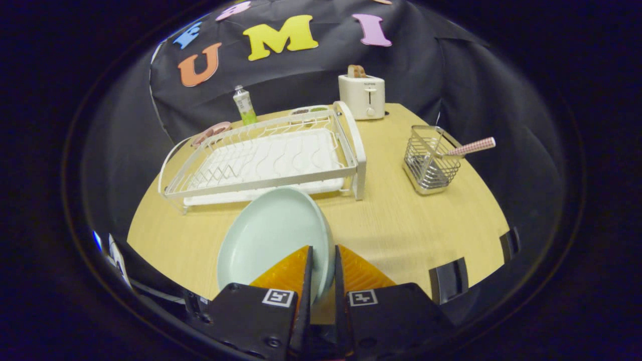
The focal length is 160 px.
The white toaster at x=362, y=96 lies at roughly 40.3 centimeters from the camera.
The distance between the lens and the desk at x=402, y=220 is 22.2 centimeters.
Along the camera's viewing axis, the spot at pixel x=332, y=143 is 38.1 centimeters out.
From the viewpoint of this photo, the small bottle at x=245, y=105 is 46.6 centimeters away.
Between the dish rack at x=261, y=160 and the spot at pixel x=393, y=211, the one closer to the camera is the spot at pixel x=393, y=211.
For the spot at pixel x=446, y=120 versus the spot at pixel x=325, y=189, the deeper object is the spot at pixel x=446, y=120.
Relative to the camera, the spot at pixel x=325, y=172 sits at a depth of 21.6 centimeters.
